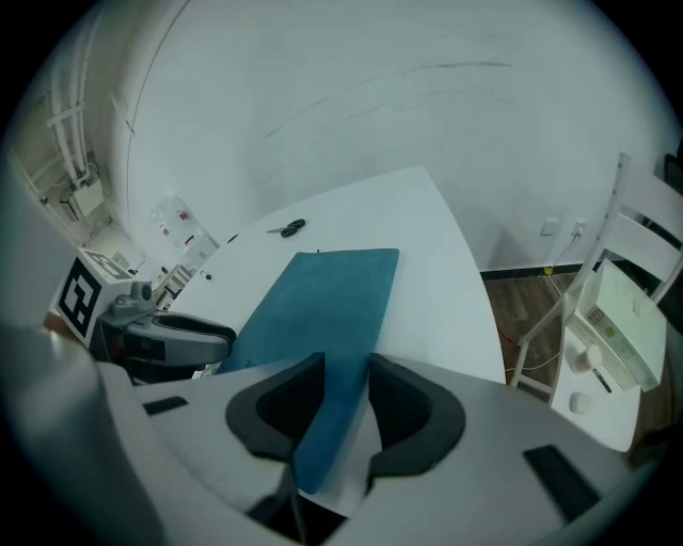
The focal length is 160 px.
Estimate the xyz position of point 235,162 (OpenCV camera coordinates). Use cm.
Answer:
(-58.7, -60.9, 68.1)

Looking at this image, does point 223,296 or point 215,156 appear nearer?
point 223,296

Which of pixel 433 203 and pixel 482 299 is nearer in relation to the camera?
pixel 482 299

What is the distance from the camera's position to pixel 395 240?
198mm

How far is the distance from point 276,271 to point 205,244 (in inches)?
59.55

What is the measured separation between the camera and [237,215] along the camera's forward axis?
0.975 m

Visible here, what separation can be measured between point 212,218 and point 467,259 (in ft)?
5.066

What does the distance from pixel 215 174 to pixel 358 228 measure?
110.7 cm

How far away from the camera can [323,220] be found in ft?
1.091

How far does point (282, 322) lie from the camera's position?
147 millimetres

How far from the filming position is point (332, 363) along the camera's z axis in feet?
0.391

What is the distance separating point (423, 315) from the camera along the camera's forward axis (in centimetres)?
12.2

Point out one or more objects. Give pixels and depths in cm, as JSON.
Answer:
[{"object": "notebook", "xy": [327, 309], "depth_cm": 14.4}]

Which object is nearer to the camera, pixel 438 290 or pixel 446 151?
pixel 438 290

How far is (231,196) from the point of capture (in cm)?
85.9

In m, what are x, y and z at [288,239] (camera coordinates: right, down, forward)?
(-0.119, -0.076, 0.339)

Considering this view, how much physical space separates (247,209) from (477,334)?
1178 mm

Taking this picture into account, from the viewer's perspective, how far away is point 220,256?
1.745ft
